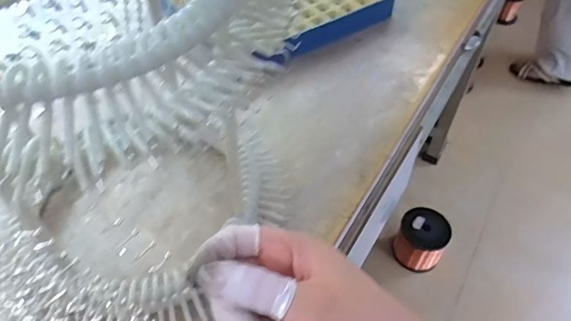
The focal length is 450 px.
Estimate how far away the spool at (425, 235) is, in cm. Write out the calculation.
Endpoints: (435, 210), (405, 268)
Actual span ≈ 16.8 cm
Span in pixels = √((435 - 405)² + (268 - 210)²) = 65 px
Depth = focal length × actual span / span in pixels = 450 × 16.8 / 65 = 116.3 cm
